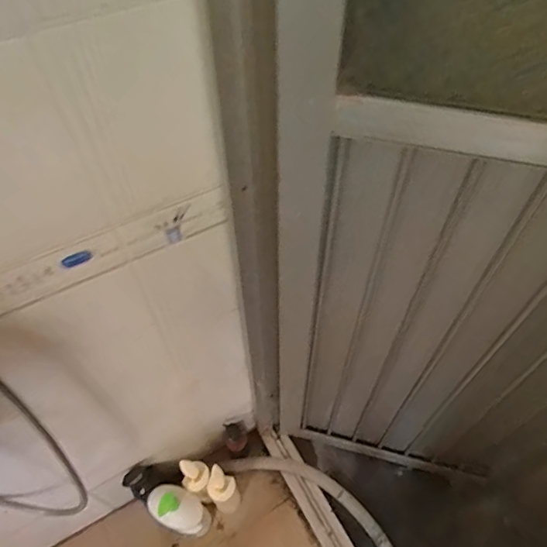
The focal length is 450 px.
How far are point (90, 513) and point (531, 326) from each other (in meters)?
1.288

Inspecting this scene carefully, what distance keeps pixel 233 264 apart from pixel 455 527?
1.106 metres

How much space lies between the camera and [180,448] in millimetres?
1276

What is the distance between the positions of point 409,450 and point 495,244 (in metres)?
0.887

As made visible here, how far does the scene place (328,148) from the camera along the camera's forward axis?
0.549 metres

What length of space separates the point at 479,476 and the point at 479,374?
0.588m

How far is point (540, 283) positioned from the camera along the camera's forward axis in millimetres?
653

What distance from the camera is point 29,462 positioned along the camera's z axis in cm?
92.7

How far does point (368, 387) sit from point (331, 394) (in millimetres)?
148

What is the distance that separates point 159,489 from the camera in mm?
1234

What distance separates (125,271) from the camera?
67.6 centimetres

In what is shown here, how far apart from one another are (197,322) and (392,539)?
100.9cm

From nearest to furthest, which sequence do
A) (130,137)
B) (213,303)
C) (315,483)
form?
1. (130,137)
2. (213,303)
3. (315,483)

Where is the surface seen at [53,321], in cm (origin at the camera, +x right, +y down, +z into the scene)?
(-32.6, 7.2, 67.0)

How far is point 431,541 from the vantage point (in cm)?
133.6

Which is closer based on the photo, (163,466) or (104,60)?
(104,60)

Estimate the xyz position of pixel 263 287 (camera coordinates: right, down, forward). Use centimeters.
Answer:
(-1.7, 2.6, 81.1)

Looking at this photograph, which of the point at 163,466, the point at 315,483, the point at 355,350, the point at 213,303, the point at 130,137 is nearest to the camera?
the point at 130,137

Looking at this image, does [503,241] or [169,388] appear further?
[169,388]

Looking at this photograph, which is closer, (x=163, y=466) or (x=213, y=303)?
(x=213, y=303)

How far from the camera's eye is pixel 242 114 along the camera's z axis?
0.530 meters

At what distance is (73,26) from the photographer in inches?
16.02

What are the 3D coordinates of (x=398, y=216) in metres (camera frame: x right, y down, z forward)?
(0.172, -0.078, 0.622)
